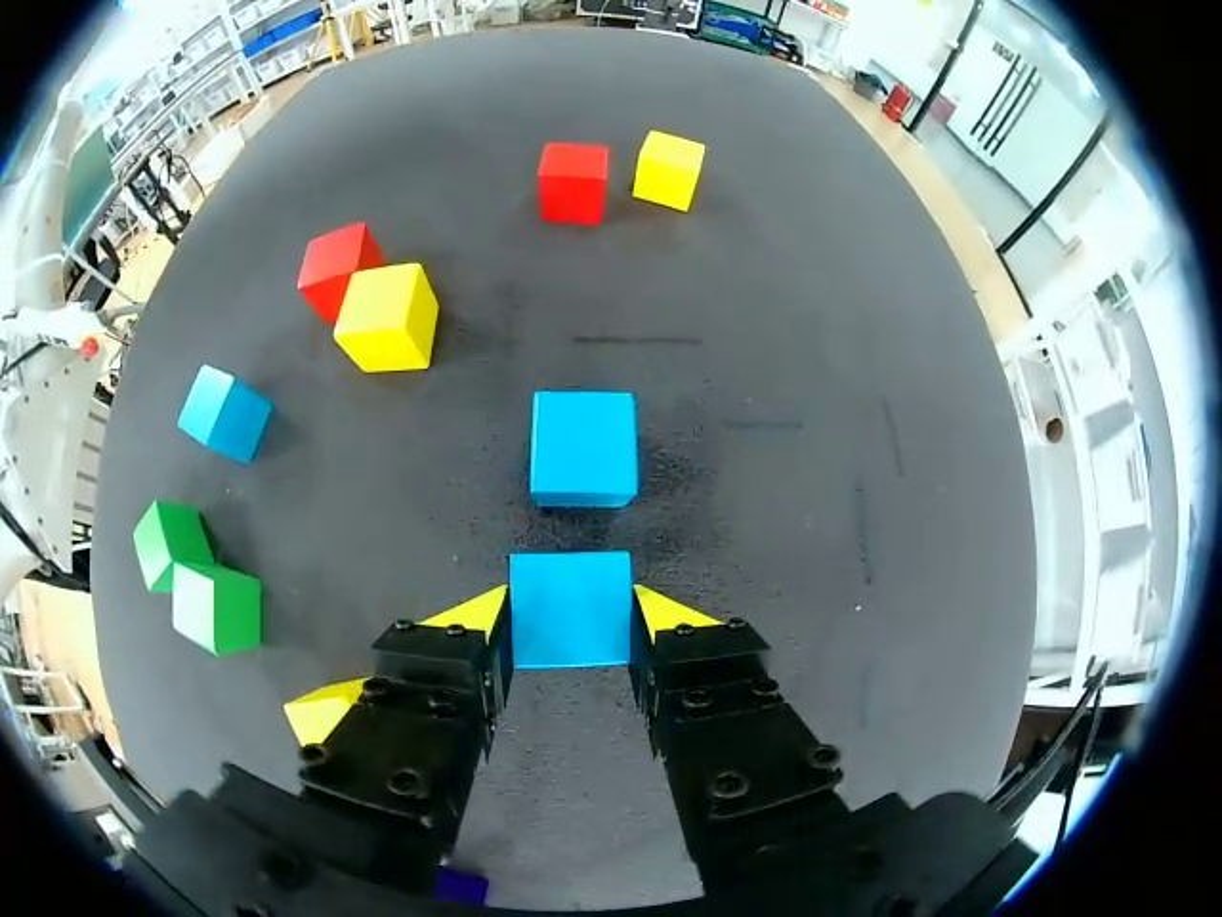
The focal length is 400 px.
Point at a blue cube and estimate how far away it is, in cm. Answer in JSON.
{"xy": [583, 430], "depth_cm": 11.4}
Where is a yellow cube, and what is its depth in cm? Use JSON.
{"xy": [388, 314], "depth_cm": 12.3}
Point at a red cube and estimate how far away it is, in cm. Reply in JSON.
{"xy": [569, 167], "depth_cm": 15.0}
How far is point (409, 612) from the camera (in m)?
0.12
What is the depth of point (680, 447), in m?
0.14
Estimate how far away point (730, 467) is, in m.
0.14
